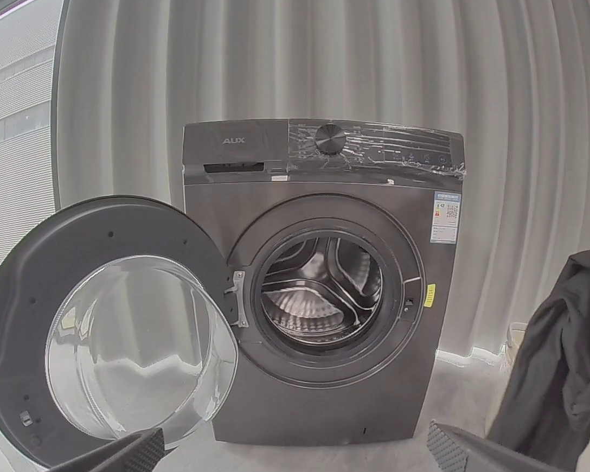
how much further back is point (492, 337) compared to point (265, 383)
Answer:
0.480 m
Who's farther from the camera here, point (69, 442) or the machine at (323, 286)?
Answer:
The machine at (323, 286)
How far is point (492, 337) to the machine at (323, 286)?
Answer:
0.914 m
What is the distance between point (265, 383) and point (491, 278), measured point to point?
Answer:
1.067 m
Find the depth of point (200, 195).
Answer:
0.557 m
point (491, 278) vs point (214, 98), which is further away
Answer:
Point (491, 278)
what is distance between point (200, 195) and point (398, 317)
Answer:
0.502 m
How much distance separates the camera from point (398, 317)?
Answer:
0.602 m
